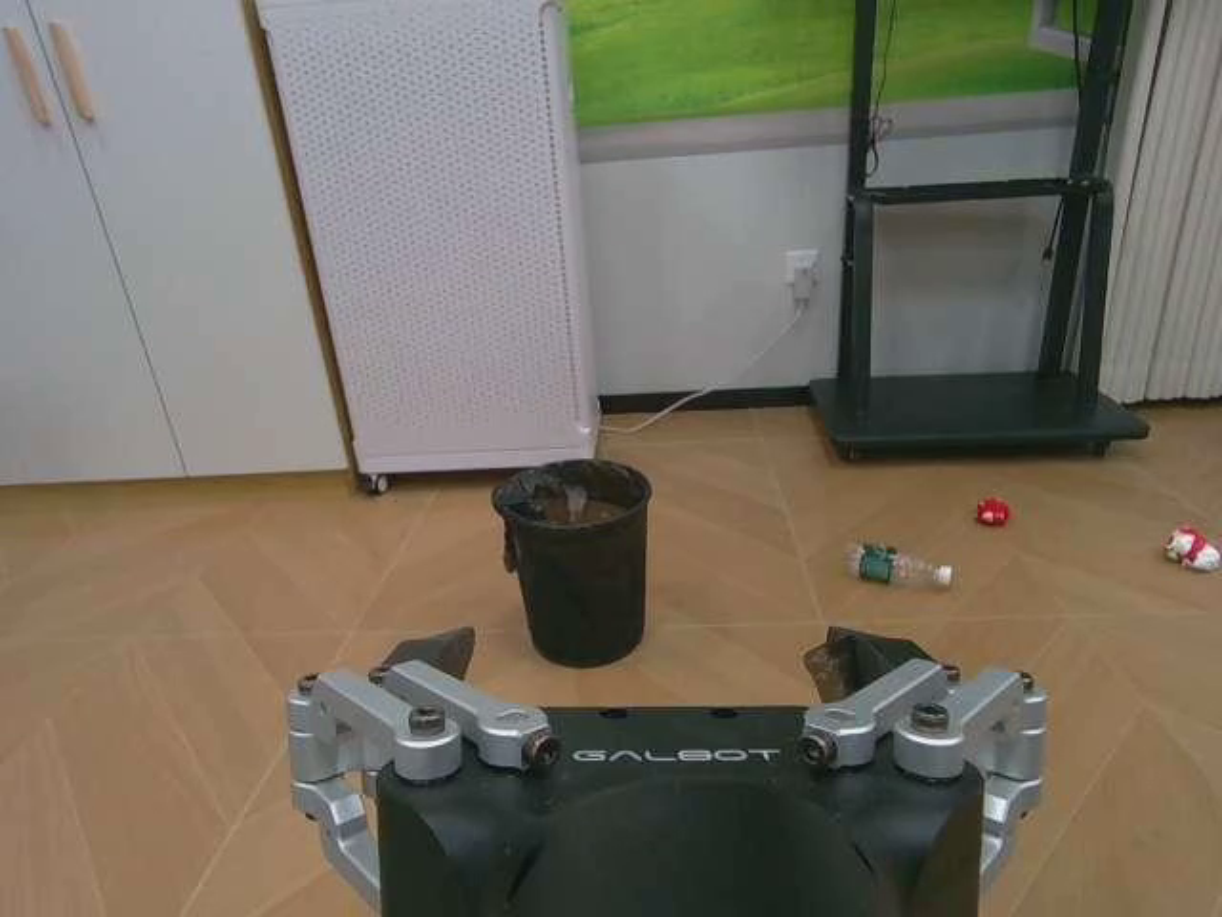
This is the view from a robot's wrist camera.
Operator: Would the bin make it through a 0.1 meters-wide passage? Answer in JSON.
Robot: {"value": false}
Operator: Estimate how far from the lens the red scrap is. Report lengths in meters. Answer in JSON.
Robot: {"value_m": 1.48}
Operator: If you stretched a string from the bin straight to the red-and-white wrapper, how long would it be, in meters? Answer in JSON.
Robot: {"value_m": 1.08}
